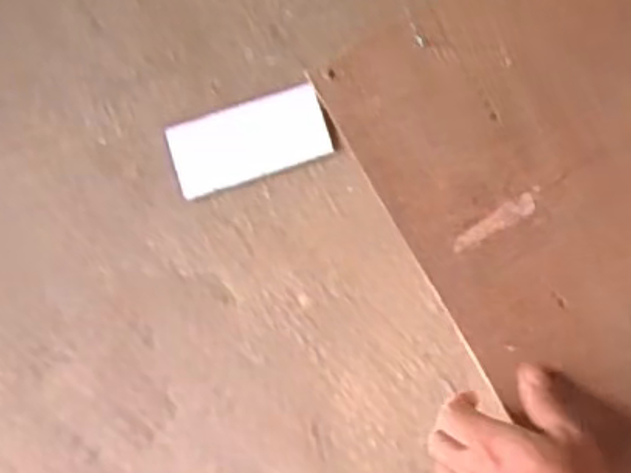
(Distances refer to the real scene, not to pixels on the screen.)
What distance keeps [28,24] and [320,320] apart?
59.5cm

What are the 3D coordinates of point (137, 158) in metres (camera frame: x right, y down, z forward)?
(-0.245, -0.112, 1.375)

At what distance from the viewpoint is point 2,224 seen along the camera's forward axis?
138.0 centimetres

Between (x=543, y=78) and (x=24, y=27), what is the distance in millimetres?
955

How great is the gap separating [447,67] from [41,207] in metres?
0.847

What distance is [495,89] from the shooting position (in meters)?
0.664

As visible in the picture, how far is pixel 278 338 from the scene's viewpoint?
4.253 ft

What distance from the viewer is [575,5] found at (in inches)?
25.79

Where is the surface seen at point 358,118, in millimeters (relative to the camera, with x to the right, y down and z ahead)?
(34, -87, 679)

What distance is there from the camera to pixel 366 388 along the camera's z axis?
1.271 m

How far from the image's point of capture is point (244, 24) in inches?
52.92

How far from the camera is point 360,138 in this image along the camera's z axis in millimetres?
681

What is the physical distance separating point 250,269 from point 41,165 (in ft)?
1.076

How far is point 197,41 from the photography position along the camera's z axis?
1.357 m

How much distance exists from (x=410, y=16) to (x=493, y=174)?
13.1 cm

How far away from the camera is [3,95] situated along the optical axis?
1404mm

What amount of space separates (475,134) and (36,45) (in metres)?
0.904

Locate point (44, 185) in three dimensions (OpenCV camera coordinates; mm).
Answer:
(-366, -73, 1370)
